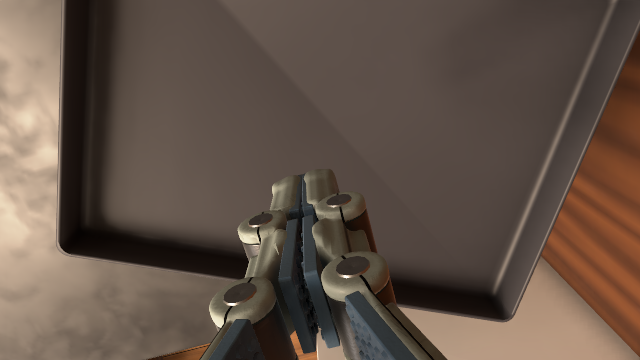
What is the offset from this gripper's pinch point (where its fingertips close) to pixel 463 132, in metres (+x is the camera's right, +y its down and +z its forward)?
(0.095, -0.045, 0.126)

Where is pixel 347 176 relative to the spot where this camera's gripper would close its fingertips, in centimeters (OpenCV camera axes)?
(2.1, -1.7, 13.2)

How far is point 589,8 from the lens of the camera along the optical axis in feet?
0.89

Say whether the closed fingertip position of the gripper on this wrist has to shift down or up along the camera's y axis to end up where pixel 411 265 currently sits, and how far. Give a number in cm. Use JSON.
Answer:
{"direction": "down", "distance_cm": 4.6}

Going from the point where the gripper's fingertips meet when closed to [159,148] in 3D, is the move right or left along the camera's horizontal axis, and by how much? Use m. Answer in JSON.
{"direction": "left", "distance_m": 0.096}

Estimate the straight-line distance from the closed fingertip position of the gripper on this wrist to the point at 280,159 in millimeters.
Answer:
130

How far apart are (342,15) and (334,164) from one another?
0.09 meters

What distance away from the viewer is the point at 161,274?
32.4cm

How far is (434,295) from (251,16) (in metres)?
0.22

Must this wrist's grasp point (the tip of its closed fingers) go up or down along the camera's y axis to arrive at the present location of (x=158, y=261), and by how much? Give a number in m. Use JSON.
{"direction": "down", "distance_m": 0.037}

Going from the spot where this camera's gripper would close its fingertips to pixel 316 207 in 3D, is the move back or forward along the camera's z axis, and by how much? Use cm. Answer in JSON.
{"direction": "back", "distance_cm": 2.3}

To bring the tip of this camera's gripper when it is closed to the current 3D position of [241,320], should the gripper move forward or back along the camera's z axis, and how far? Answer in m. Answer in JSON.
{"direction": "back", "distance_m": 0.067}

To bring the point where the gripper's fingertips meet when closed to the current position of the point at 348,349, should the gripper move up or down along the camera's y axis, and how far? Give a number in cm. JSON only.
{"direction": "down", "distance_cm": 2.6}

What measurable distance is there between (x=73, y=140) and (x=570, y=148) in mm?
299

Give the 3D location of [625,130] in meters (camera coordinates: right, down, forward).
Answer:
(0.306, -0.050, 0.464)

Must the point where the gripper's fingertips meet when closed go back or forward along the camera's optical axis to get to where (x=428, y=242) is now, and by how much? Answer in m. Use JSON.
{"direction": "forward", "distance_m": 0.153}

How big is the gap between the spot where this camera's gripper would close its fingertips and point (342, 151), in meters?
0.13

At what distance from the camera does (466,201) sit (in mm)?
313

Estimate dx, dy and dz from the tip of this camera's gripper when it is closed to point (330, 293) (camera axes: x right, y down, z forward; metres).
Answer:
(0.006, 0.011, -0.065)

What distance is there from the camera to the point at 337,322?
109mm
